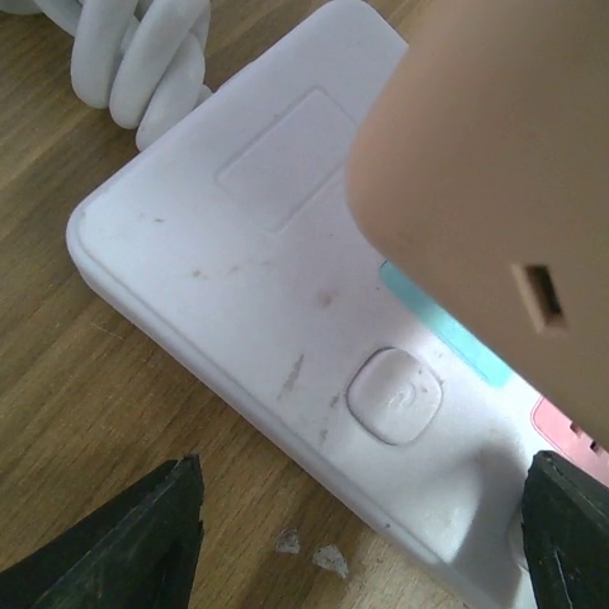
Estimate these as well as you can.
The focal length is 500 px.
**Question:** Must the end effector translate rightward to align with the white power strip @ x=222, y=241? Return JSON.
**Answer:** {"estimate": false}

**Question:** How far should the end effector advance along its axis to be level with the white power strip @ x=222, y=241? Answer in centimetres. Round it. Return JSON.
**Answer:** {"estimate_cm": 1}

